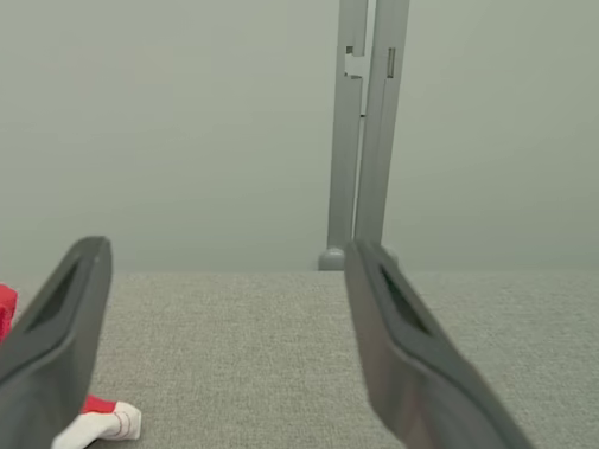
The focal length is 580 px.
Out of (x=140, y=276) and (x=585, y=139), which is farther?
(x=585, y=139)

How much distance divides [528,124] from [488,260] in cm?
18.4

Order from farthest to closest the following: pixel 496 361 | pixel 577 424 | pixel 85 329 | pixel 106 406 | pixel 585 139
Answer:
pixel 585 139 > pixel 496 361 > pixel 577 424 > pixel 106 406 > pixel 85 329

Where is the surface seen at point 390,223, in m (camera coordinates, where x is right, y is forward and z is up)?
(0.116, 0.782, 0.002)

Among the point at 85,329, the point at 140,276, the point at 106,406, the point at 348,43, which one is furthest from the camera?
the point at 348,43

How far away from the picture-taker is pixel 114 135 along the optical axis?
27.48 inches

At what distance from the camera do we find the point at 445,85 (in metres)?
0.714

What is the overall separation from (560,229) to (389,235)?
218 mm

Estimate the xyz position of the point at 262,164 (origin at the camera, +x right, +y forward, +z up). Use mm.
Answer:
(-48, 734, 77)

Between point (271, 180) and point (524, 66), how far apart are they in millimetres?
322

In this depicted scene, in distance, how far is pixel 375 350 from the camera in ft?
0.298

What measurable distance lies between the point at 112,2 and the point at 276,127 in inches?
9.52

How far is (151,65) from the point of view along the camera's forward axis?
26.38 inches

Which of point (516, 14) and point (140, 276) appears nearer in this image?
point (140, 276)

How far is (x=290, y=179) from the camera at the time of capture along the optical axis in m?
0.746

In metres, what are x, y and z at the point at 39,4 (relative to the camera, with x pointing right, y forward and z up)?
(-0.297, 0.627, 0.255)

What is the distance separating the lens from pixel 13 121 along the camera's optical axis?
67.7 centimetres

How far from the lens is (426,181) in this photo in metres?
0.762

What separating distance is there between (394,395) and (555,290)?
420 mm

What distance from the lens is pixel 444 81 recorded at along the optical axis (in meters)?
0.712

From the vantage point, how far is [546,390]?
0.342 m

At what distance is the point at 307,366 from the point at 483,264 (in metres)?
0.525

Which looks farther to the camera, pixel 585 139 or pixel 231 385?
pixel 585 139
